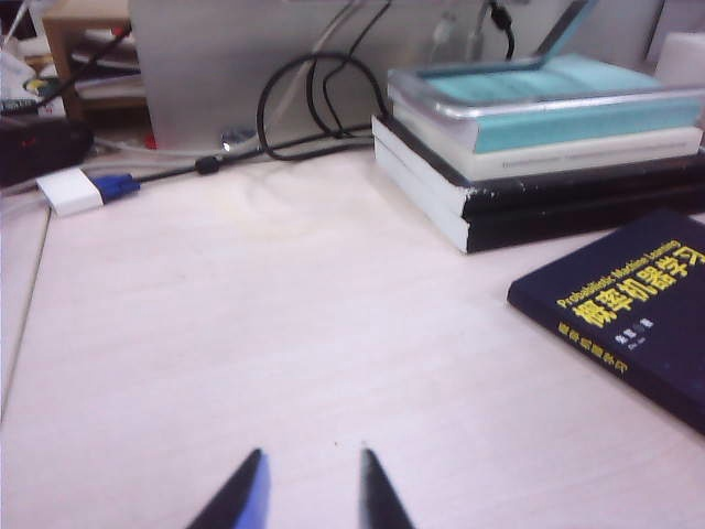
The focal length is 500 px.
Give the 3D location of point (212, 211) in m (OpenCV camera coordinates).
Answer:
(-0.137, -0.050, 0.456)

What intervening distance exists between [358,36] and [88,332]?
0.386 meters

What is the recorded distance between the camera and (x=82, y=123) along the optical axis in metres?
0.503

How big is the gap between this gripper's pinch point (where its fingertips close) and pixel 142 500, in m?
0.175

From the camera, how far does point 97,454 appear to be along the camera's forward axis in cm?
24.6

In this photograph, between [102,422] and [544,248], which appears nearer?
[102,422]

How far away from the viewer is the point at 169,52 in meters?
0.493

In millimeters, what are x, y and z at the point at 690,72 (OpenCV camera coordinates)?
(398, -235, 607)

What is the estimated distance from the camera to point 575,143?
437mm

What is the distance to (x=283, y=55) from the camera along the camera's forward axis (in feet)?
1.727

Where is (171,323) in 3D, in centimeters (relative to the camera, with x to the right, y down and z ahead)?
(-12.5, 3.8, 32.8)

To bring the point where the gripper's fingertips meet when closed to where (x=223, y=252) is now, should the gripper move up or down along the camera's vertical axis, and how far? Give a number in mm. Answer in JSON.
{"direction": "up", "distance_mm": 48}

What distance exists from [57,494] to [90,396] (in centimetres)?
5.9

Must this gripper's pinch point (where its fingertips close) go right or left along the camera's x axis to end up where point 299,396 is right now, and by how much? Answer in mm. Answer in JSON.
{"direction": "left", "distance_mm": 26}

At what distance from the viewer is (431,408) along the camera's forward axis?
0.278 meters

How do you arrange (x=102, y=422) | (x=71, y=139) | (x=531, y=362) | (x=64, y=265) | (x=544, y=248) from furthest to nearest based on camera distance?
1. (x=71, y=139)
2. (x=544, y=248)
3. (x=64, y=265)
4. (x=531, y=362)
5. (x=102, y=422)

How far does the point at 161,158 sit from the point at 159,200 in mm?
91

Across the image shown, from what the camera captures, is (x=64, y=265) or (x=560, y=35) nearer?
(x=64, y=265)

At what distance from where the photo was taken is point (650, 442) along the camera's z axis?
0.265 m

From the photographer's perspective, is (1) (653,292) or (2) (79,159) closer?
(1) (653,292)

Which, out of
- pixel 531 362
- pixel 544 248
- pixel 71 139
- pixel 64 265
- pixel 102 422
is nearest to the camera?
pixel 102 422

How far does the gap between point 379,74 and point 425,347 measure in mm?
352

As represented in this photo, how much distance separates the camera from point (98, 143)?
0.539 metres

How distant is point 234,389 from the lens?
0.284 metres

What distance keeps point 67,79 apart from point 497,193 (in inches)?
17.87

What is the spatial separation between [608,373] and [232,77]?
44.5 centimetres

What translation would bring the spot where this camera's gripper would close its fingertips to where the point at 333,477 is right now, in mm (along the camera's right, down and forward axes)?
(-5, 64, 146)
